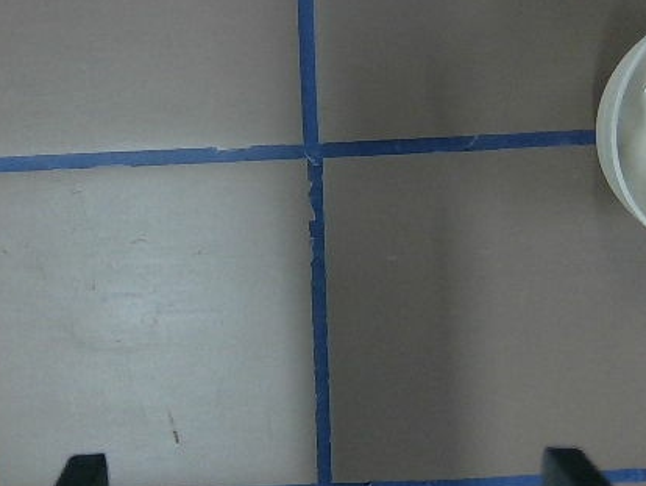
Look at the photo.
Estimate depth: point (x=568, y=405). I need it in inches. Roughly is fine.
21
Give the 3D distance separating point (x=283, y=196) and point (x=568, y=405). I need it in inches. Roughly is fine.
10
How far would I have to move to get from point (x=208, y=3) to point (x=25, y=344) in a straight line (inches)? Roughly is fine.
10
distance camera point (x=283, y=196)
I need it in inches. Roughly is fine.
19
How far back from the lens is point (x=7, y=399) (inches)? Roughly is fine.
19
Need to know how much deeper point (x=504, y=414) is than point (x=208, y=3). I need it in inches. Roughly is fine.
3
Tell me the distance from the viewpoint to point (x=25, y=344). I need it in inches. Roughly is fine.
19
